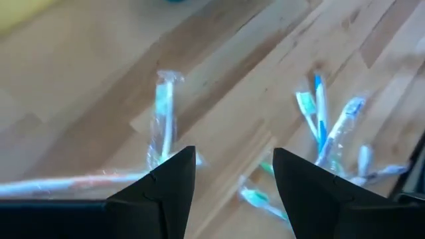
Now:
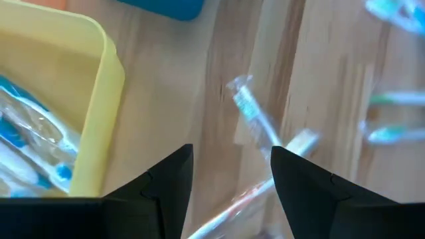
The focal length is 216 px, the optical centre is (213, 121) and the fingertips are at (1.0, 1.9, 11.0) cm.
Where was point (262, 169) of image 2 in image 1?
[138, 162]
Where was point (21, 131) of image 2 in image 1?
out of view
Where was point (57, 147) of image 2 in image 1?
out of view
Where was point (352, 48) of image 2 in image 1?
[272, 117]
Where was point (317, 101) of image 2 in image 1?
[222, 139]
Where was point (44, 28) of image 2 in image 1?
out of view
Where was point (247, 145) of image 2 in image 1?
[139, 134]
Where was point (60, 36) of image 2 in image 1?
out of view
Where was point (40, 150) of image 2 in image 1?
out of view
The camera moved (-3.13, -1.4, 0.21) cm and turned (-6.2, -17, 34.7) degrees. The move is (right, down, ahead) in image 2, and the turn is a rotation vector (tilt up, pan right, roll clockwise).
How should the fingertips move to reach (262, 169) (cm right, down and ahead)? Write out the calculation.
Match in image 1: (138, 162)
Lens distortion: small
Corrected for the turn = (138, 162) rotated by (6.2, 17, -34.7) degrees = (229, 153)
Shift in x = 229 − 262 = -33 px
Pixels from centre = 229 − 213 = 16 px
Depth = (focal length × move right − pixels from centre × move ahead) / shift = (216 × (-3.13) − 16 × 0.21) / (-33) = (-676.08 − 3.36) / (-33) = -679.44 / (-33) = 20.6 cm
Right of the camera = (x − centre x) × depth / focal length = (262 − 213) × 20.6 / 216 = 4.7 cm
Down from the camera = (y − centre y) × depth / focal length = (169 − 121) × 20.6 / 216 = 4.6 cm
From the fingertips = (right, down, depth) − fingertips = (4.7, 4.6, 20.6) − (1.0, 1.9, 11.0) = (3.7, 2.7, 9.6) cm
Would the fingertips close on that exact spot? no
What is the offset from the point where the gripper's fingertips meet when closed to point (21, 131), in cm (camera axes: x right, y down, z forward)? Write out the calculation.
Match in image 1: out of view, so can't triangulate
Depth by eye ≈ 18.3 cm
Right of the camera ≈ -16.5 cm
Down from the camera ≈ 0.9 cm
From the fingertips = (right, down, depth) − fingertips = (-16.5, 0.9, 18.3) − (1.0, 1.9, 11.0) = (-17.5, -1.0, 7.3) cm
Would the fingertips close on that exact spot? no
